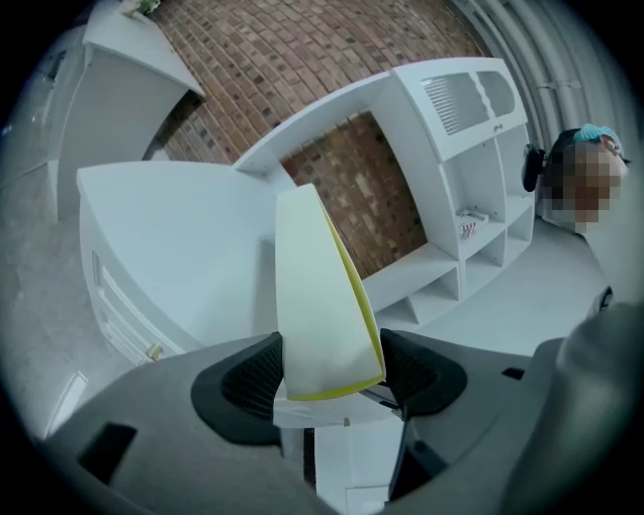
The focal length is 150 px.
Now determine: pixel (212, 236) or pixel (367, 144), which is farther from the camera?
Answer: pixel (367, 144)
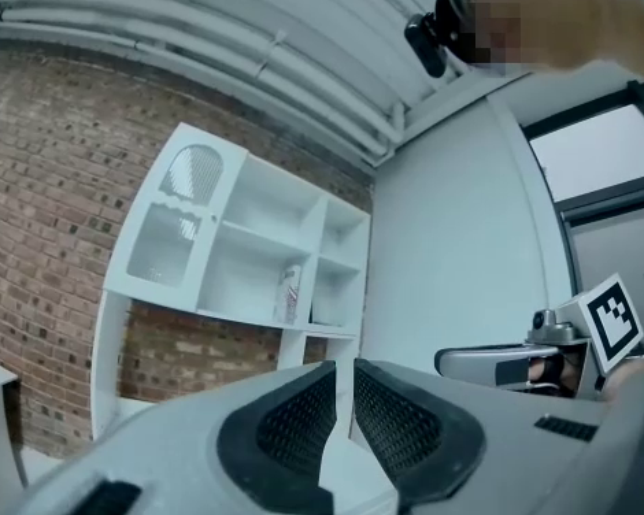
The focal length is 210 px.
Now determine: pixel (477, 318) or pixel (315, 130), which is farther from the camera?
Answer: pixel (315, 130)
